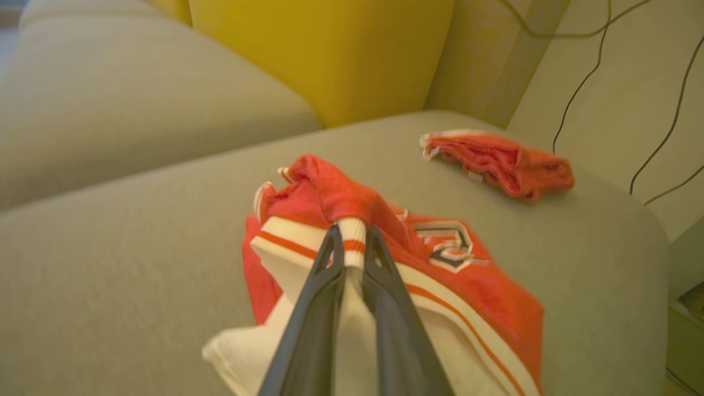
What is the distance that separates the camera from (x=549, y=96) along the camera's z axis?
719 mm

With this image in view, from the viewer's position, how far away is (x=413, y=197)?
33.2cm

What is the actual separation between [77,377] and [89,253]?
109 millimetres

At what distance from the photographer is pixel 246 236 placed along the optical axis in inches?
9.25

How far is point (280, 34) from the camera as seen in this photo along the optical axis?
2.152ft

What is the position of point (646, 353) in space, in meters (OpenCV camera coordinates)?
(0.256, 0.125, 0.217)

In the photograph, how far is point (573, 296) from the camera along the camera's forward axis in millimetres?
246

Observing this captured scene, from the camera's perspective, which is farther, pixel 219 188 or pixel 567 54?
pixel 567 54

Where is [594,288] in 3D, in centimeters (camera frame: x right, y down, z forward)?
(23.7, 7.7, 25.4)

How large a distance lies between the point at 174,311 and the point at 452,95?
2.525ft

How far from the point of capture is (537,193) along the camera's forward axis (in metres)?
0.36

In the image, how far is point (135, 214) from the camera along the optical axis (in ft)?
0.85

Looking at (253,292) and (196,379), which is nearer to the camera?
(196,379)

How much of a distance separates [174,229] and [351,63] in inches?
18.85

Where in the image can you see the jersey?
(467, 275)

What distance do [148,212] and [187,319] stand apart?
13.9 cm

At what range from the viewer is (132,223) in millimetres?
248

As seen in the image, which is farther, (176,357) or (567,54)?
(567,54)
